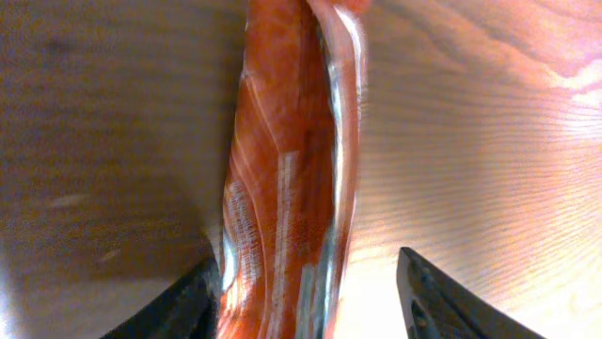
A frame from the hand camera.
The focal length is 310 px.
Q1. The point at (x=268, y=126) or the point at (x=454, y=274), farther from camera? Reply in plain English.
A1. The farther one is the point at (x=454, y=274).

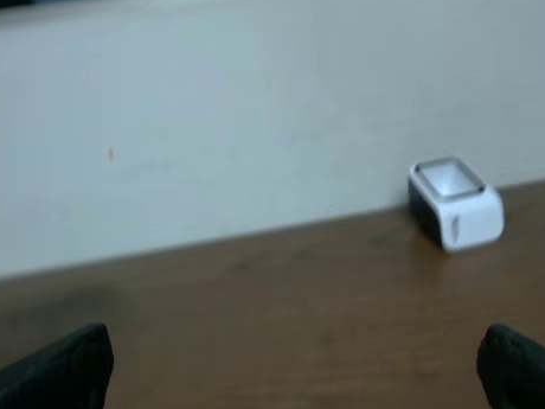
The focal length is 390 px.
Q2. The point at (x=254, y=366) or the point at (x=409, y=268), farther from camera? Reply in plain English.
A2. The farther one is the point at (x=409, y=268).

